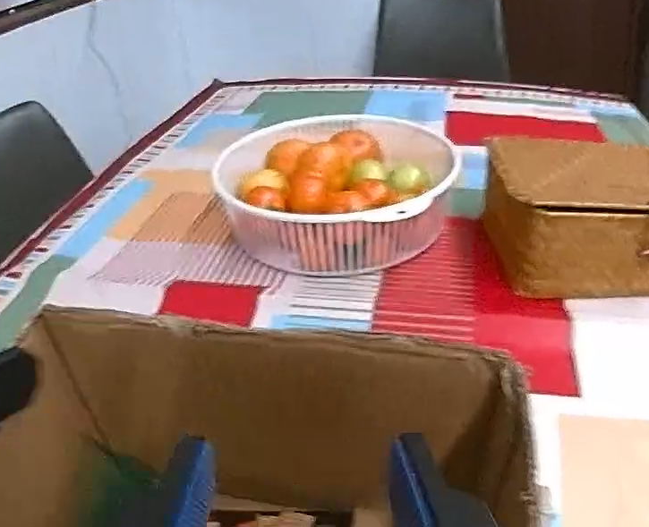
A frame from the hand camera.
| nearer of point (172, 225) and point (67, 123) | Point (172, 225). |
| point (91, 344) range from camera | 10 inches. |
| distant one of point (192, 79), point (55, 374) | Point (192, 79). |
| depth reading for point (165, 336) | 10 inches. |
